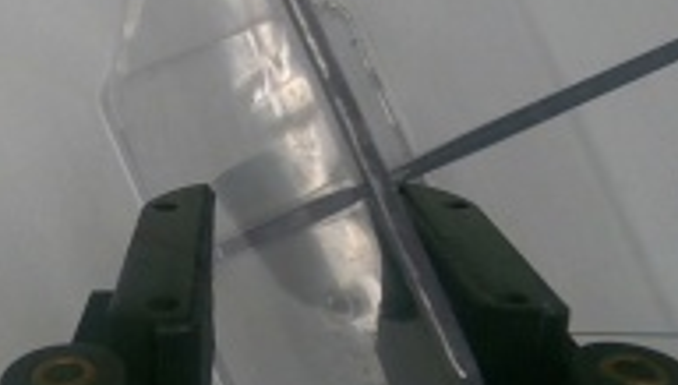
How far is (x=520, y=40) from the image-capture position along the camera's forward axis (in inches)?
7.80

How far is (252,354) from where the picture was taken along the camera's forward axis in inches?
4.92

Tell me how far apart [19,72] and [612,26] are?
0.149 metres

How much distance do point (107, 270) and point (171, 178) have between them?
2.6cm

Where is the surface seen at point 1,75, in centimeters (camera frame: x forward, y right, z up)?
(14.7, -6.8, 2.4)

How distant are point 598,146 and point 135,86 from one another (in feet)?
0.386

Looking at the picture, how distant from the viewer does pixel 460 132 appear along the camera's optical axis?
0.611 ft

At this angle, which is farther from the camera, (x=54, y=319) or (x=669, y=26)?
(x=669, y=26)

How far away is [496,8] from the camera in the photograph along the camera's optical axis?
0.197 meters

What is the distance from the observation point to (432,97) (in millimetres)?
185

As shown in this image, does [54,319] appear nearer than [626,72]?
Yes

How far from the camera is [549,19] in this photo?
7.98 inches

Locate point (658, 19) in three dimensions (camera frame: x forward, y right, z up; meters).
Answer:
(0.216, 0.082, 0.046)

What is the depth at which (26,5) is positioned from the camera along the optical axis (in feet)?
0.497

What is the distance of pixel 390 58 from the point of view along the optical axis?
182 mm

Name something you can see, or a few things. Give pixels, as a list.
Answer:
- clear box (252,128)
